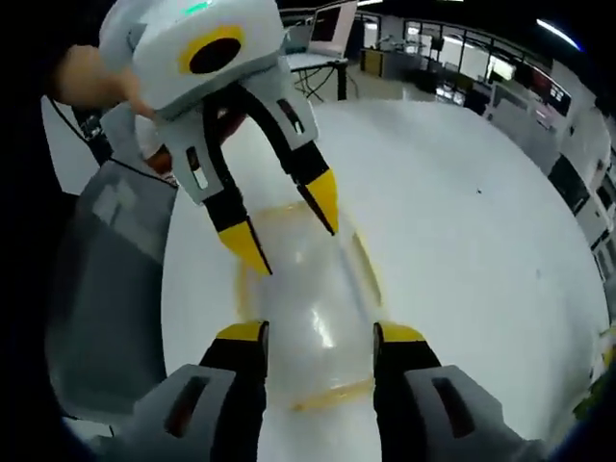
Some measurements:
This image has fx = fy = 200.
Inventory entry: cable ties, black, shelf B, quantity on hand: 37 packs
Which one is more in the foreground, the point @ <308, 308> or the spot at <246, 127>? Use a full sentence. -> Weighing the point @ <308, 308> against the spot at <246, 127> for camera distance, the nearer is the point @ <308, 308>.
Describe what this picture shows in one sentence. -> A wide-angle view shows yellow-tipped grippers over a white surface, with a clear, yellow-edged rectangular item lying on it and an office-like room in the background.
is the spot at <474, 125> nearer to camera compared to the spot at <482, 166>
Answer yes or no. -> No
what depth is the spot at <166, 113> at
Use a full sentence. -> From the lens, the spot at <166, 113> is about 2.9 inches away.
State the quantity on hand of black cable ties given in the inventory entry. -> The quantity on hand is 37 packs.
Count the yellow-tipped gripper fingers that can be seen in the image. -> There are four yellow-tipped gripper fingers.
